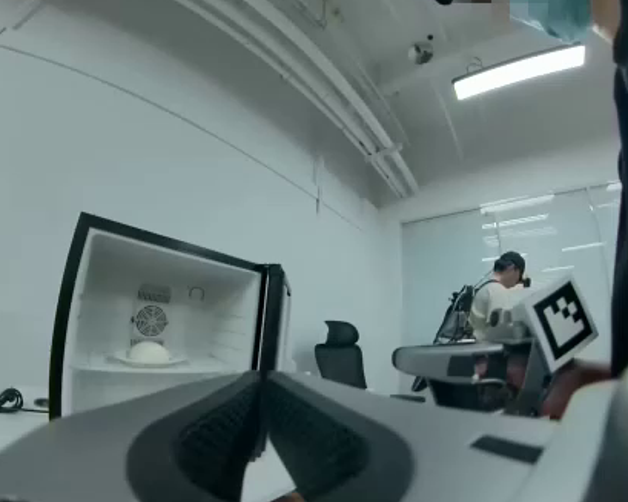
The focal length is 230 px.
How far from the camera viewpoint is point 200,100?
1167mm

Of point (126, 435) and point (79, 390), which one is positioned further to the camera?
point (79, 390)

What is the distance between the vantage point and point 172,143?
3.334ft

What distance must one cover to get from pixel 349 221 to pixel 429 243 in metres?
1.044

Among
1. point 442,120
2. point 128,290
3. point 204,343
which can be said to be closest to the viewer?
point 128,290

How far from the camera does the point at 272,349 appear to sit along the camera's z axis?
0.494m

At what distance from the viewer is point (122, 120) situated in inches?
31.57

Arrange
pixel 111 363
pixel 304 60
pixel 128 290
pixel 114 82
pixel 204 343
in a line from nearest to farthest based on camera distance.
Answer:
pixel 111 363 < pixel 128 290 < pixel 204 343 < pixel 114 82 < pixel 304 60

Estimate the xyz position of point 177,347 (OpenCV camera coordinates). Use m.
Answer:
(-0.364, 0.268, 0.528)

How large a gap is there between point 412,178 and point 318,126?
3.938 feet

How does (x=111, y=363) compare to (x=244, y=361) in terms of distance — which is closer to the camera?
(x=111, y=363)

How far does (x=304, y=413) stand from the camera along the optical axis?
0.076m

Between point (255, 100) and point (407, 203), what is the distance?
2.161 m

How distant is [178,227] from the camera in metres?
1.003

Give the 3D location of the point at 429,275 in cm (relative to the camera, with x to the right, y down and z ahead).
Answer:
(130.6, 26.7, 256.7)

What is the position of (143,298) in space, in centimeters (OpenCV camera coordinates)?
(-42.8, 12.2, 48.0)

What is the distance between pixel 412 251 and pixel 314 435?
2.925m

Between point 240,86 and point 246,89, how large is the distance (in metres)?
0.054

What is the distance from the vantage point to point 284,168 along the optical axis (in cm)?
168.8

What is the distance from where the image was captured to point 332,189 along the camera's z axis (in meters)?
2.188

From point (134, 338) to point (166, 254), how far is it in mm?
273

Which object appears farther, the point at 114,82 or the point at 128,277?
the point at 114,82

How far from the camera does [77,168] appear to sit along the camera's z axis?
0.636 meters
